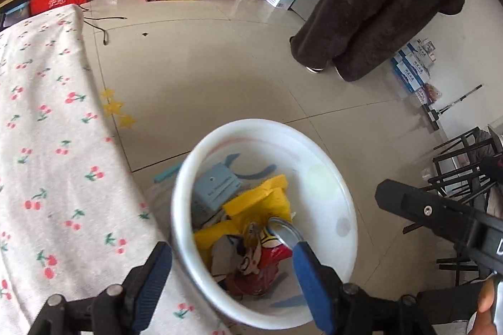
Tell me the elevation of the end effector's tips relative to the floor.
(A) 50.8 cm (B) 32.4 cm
(B)
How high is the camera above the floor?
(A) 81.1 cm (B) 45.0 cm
(B)
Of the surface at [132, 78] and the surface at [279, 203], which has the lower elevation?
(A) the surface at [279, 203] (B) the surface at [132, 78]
(B)
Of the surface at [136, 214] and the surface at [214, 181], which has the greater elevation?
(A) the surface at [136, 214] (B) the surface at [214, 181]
(A)
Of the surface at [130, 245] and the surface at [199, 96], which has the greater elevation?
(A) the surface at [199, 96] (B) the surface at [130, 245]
(B)
